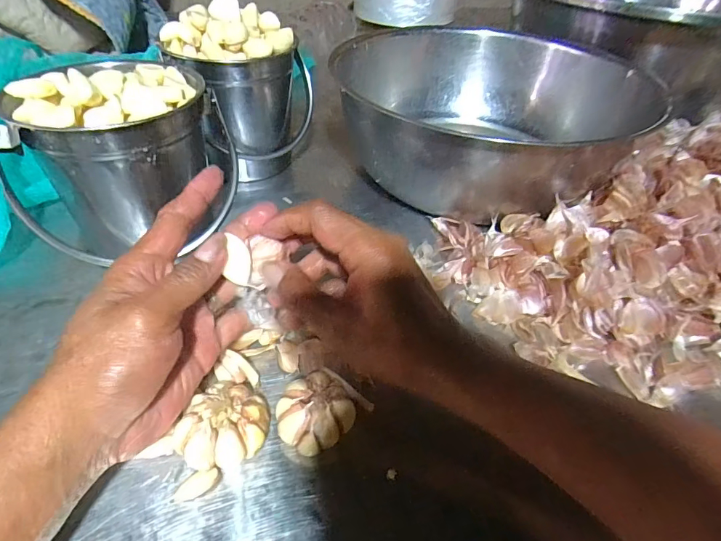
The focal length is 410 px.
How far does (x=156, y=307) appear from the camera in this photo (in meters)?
0.201

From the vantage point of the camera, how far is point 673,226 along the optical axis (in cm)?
33.3

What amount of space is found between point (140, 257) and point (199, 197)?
0.163 ft

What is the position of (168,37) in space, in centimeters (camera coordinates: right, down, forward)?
(-17.3, -21.0, 37.4)

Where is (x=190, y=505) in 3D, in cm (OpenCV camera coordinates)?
(-9.5, 13.0, 23.0)

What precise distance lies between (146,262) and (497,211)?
29.6 cm

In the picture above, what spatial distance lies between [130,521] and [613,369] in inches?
12.61

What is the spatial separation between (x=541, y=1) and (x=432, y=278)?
21.70 inches

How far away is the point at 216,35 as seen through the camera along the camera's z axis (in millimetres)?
365

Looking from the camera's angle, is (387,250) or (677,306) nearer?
(387,250)

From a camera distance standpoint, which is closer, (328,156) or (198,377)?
(198,377)

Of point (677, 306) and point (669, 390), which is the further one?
point (677, 306)

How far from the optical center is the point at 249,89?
16.42 inches

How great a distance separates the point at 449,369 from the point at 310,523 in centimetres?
11.4

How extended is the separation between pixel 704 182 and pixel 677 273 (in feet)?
0.312

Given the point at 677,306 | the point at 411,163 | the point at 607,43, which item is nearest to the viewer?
the point at 677,306

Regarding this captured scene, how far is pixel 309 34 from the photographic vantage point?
68.9cm

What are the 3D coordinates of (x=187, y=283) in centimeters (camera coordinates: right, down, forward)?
(-9.1, 0.7, 21.6)

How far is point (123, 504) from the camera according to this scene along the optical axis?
0.750 ft

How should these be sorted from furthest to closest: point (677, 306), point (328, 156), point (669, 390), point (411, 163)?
point (328, 156), point (411, 163), point (677, 306), point (669, 390)

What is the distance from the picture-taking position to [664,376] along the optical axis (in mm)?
290

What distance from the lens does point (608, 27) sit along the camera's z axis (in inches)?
22.43

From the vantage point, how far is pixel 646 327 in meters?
0.306
